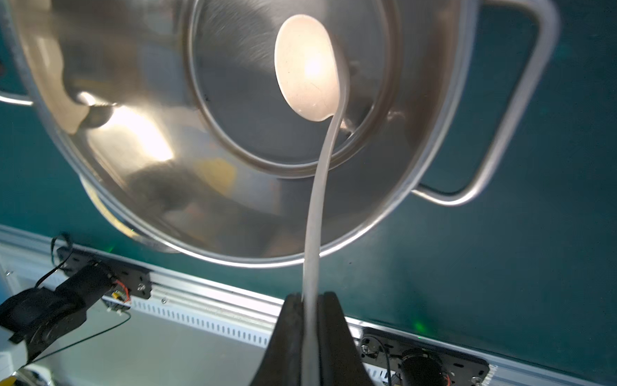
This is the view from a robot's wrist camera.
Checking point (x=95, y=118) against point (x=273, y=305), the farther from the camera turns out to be point (x=273, y=305).
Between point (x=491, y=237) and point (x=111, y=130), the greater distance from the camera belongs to point (x=491, y=237).
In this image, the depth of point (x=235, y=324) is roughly 46.5cm.
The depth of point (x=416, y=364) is 39.7cm.
